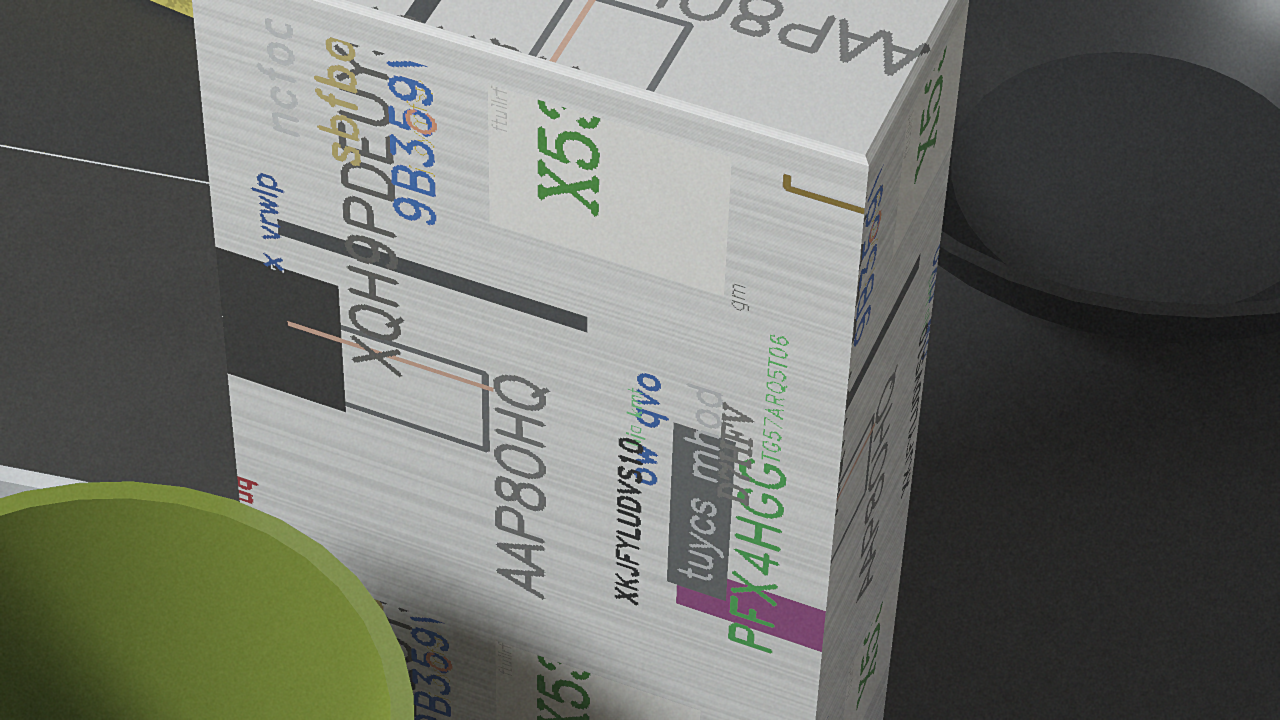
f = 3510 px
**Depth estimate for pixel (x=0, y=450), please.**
Approximately 585 mm.

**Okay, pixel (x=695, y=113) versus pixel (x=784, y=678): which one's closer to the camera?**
Closer: pixel (x=695, y=113)

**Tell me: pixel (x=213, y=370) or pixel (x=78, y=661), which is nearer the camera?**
That's pixel (x=78, y=661).

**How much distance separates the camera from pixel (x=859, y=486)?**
The depth is 467 mm.

